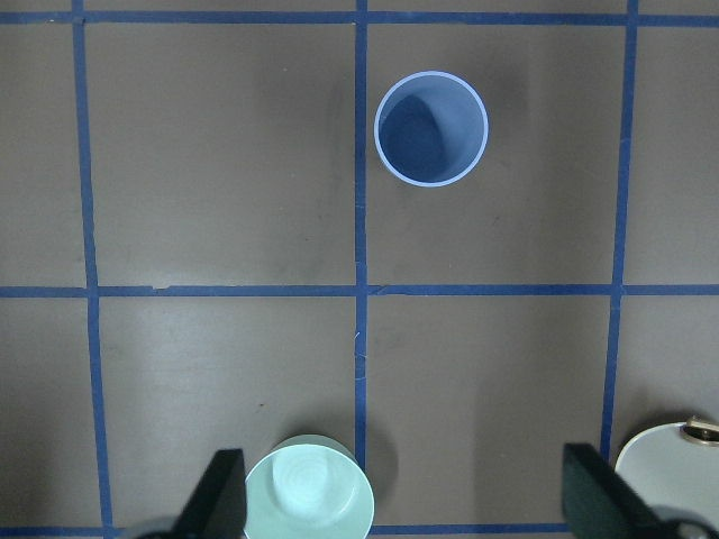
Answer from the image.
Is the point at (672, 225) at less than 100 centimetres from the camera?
Yes.
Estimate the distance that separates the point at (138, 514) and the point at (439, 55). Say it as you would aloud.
Fifty-two centimetres.
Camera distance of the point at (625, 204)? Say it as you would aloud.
Forty-eight centimetres.
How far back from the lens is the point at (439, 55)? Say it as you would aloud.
Forty-five centimetres.
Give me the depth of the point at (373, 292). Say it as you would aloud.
Forty-eight centimetres.
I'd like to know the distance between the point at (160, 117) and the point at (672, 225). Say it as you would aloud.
Forty-seven centimetres.
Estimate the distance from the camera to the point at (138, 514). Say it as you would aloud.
Fifty-one centimetres.
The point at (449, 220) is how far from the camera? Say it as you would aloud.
Forty-seven centimetres.
